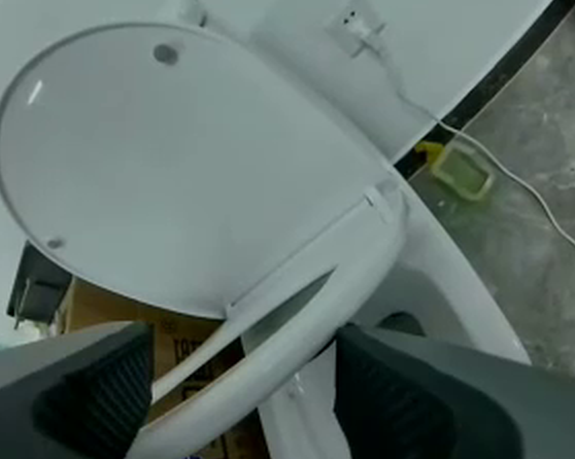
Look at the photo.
The lid at pixel (159, 167) is it farther from camera than the surface at (448, 241)? (Y/N)
Answer: N.
The surface at (7, 280) is it farther from camera than the surface at (200, 182)? (Y/N)
Answer: Y.
The surface at (489, 196) is it farther from camera than the surface at (260, 455)? (Y/N)
Answer: Y.
The surface at (64, 15) is it farther from camera than the surface at (456, 101)? (Y/N)
Answer: N.
Estimate the real-world distance between the surface at (7, 280) and the surface at (448, 241).
Answer: 102 cm.
Not the pixel distance, the real one: how far is the surface at (456, 101) from the lid at pixel (159, 167)?
Answer: 72 cm.
What is the Euclidean distance between the surface at (260, 455) and the surface at (64, 15)?
Answer: 80 cm.
